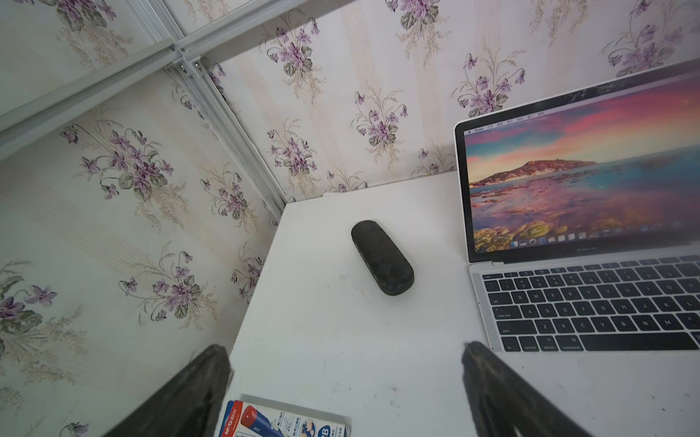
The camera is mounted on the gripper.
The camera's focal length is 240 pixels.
How far from the camera would you say the spot at (611, 318) is?
The scene depth at the spot at (611, 318) is 28.7 centimeters.
is the spot at (623, 98) more distant from the lens than the spot at (116, 78)
Return a boolean.
false
Tell me if the spot at (331, 164) is beyond 27 centimeters from the camera. Return a boolean.
true
